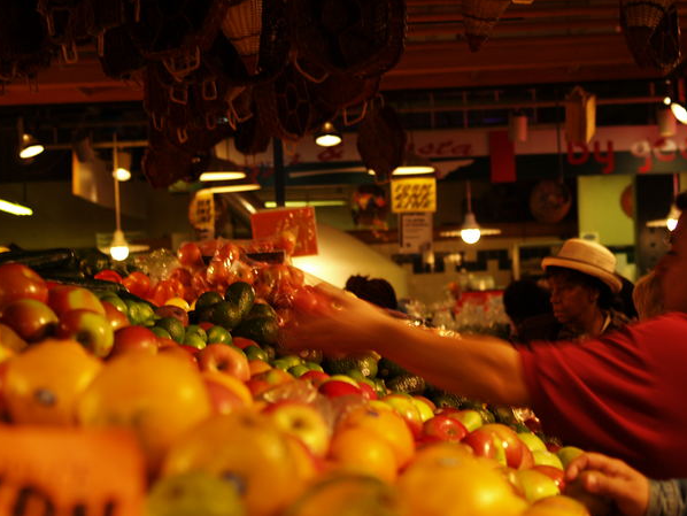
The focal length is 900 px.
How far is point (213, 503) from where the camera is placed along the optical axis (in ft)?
2.75

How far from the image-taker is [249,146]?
5859mm

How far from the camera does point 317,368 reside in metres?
3.04

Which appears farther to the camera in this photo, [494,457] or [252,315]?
[252,315]

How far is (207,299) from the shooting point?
387cm

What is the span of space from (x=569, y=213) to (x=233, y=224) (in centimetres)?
580

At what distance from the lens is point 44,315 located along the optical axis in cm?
173

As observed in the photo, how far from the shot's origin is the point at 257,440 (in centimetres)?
92

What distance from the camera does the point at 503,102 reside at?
1006cm

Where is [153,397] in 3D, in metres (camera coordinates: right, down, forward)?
(-0.21, 0.16, 1.01)

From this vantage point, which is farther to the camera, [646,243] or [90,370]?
[646,243]

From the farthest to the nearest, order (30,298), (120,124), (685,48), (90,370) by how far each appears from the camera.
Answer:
(120,124), (685,48), (30,298), (90,370)

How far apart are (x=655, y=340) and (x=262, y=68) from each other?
259cm

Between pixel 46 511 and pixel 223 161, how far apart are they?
801 centimetres

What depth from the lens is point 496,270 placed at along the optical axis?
14575mm

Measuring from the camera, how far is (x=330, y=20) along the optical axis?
3.41m

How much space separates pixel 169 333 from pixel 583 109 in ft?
15.6

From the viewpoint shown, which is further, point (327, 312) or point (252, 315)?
point (252, 315)

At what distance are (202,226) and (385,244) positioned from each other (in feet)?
16.8

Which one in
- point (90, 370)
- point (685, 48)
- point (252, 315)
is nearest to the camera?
point (90, 370)

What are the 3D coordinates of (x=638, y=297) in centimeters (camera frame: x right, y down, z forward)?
(130, 17, 391)

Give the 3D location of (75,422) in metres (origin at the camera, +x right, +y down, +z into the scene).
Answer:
(-0.32, 0.20, 1.10)

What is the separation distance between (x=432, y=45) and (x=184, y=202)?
11185 mm
